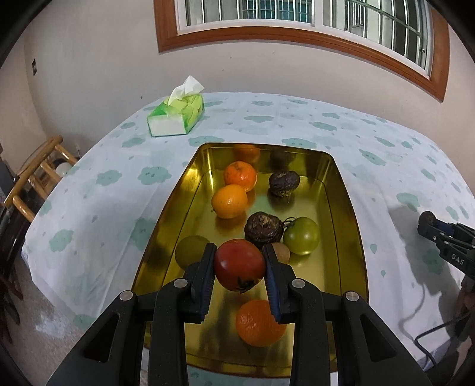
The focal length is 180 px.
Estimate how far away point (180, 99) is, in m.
0.360
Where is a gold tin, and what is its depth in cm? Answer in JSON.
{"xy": [344, 190], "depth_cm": 16.8}
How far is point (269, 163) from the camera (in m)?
0.243
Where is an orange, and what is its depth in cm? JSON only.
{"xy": [260, 323], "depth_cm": 10.4}
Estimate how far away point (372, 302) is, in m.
0.130
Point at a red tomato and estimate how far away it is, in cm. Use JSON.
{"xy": [239, 264], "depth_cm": 9.6}
